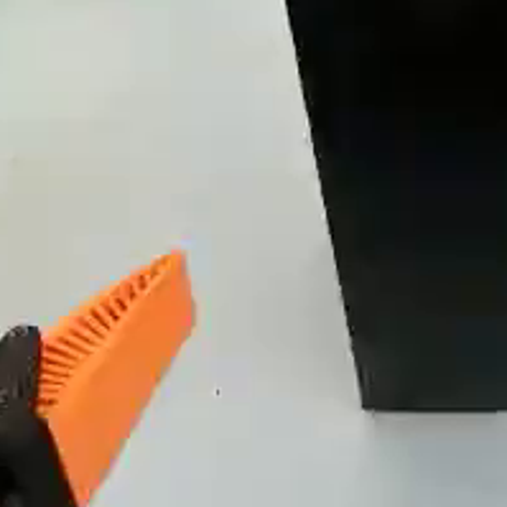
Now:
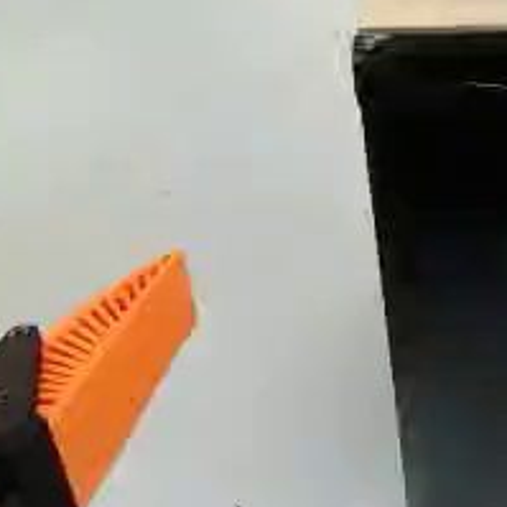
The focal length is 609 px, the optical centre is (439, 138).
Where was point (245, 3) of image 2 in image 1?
out of view
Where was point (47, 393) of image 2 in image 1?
on the gripper
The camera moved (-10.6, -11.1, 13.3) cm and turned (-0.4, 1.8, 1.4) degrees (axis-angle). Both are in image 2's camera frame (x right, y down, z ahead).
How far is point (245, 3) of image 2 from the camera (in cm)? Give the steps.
Match in image 1: out of view, so can't triangulate
Estimated depth ≈ 210.8 cm
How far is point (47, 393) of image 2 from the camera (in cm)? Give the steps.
Match in image 1: it moves with the camera, so can't triangulate
Estimated depth ≈ 12.1 cm
